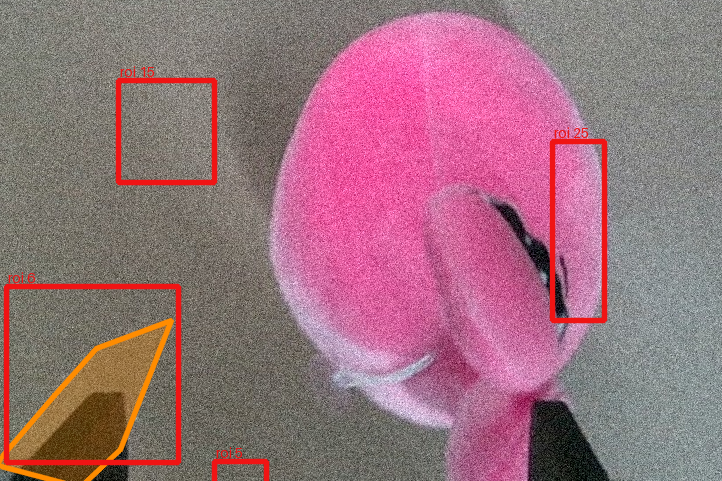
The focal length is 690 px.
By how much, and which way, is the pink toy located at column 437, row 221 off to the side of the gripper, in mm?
29 to the right

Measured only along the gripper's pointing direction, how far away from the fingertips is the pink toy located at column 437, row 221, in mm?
38

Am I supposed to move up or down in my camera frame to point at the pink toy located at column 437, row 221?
up

